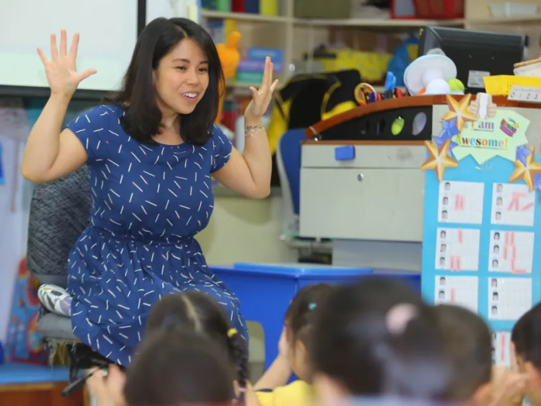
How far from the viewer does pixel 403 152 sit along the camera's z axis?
4580 mm

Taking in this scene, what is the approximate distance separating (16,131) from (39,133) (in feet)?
7.48

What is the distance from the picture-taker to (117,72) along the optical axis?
224 inches

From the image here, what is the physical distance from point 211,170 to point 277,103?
110 inches

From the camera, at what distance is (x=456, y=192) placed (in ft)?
14.4

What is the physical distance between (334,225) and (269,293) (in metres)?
0.40

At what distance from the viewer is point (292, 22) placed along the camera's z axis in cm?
887

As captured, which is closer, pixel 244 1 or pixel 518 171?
pixel 518 171

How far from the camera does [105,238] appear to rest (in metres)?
3.95

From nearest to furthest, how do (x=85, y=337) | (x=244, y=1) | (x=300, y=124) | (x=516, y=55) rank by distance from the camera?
(x=85, y=337), (x=516, y=55), (x=300, y=124), (x=244, y=1)

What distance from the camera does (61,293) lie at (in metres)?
4.15

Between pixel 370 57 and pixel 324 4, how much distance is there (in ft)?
1.55

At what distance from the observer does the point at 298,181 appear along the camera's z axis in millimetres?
5907

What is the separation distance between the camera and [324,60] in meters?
8.96

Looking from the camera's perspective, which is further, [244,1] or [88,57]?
[244,1]

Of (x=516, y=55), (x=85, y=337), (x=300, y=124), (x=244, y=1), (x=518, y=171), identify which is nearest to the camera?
(x=85, y=337)

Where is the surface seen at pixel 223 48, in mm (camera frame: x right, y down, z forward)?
(-153, -506, 6022)

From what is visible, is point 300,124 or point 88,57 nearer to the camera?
point 88,57

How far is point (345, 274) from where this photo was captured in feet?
14.6

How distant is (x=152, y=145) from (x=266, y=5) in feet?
16.3

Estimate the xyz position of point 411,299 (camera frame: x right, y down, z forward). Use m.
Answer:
(0.12, 0.08, 1.57)

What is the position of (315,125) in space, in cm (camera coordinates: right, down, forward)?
(13, -22, 513)

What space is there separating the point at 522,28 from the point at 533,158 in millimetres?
4151
